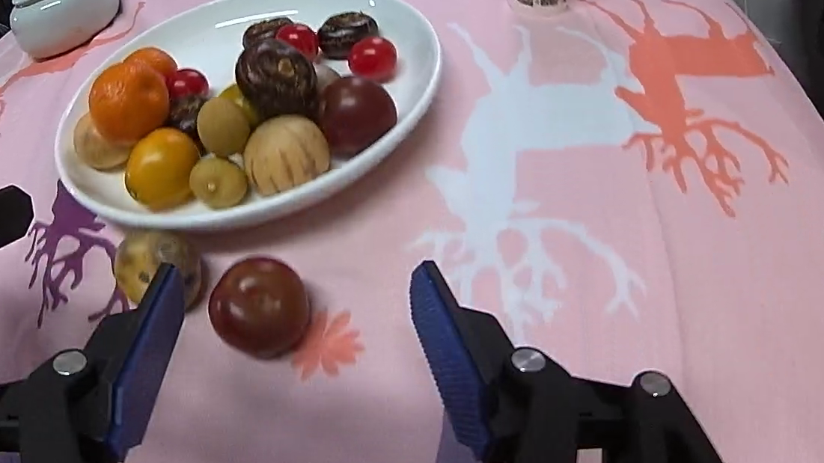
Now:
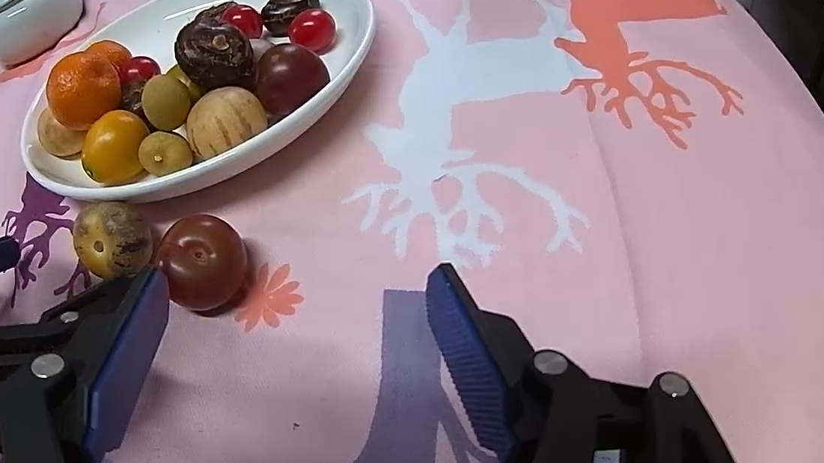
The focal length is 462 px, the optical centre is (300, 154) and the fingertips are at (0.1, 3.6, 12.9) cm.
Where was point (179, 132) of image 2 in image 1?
[234, 160]
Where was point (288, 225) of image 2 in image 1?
[348, 269]
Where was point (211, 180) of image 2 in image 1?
[270, 217]
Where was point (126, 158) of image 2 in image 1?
[175, 183]
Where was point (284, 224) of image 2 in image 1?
[344, 268]
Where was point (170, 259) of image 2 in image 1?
[228, 301]
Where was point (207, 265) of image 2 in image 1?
[269, 312]
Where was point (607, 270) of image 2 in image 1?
[659, 334]
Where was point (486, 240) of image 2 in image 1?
[549, 298]
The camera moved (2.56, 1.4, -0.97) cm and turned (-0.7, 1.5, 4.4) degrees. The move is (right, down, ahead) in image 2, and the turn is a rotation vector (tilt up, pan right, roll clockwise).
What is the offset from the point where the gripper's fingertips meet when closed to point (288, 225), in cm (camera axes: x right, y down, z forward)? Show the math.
Match in image 1: (348, 269)
Lens distortion: small
Without the rotation = (348, 269) rotated by (0.7, -1.5, -4.4) degrees = (344, 259)
Parallax in x = 344 - 288 = 56 px
Pixels from centre = 344 - 300 = 44 px
Depth = (focal length * move right - pixels from centre * move ahead) / parallax = (462 * 2.56 - 44 * (-0.97)) / 56 = (1182.72 - (-42.68)) / 56 = 1225.4 / 56 = 21.9 cm
Right of the camera = (x - centre x) * depth / focal length = (288 - 300) * 21.9 / 462 = -0.6 cm
Down from the camera = (y - centre y) * depth / focal length = (225 - 154) * 21.9 / 462 = 3.4 cm
From the fingertips = (right, down, depth) - fingertips = (-0.6, 3.4, 21.9) - (0.1, 3.6, 12.9) = (-0.7, -0.2, 9.0) cm
Would closing now pinch that exact spot? no
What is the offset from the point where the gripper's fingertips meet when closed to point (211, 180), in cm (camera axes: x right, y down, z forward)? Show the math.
Match in image 1: (270, 217)
Lens distortion: small
Without the rotation = (270, 217) rotated by (0.7, -1.5, -4.4) degrees = (263, 214)
Parallax in x = 263 - 211 = 52 px
Pixels from centre = 263 - 300 = -37 px
Depth = (focal length * move right - pixels from centre * move ahead) / parallax = (462 * 2.56 - (-37) * (-0.97)) / 52 = (1182.72 - 35.89) / 52 = 1146.83 / 52 = 22.1 cm
Right of the camera = (x - centre x) * depth / focal length = (211 - 300) * 22.1 / 462 = -4.3 cm
Down from the camera = (y - centre y) * depth / focal length = (180 - 154) * 22.1 / 462 = 1.2 cm
From the fingertips = (right, down, depth) - fingertips = (-4.3, 1.2, 22.1) - (0.1, 3.6, 12.9) = (-4.4, -2.4, 9.2) cm
Would closing now pinch that exact spot? no
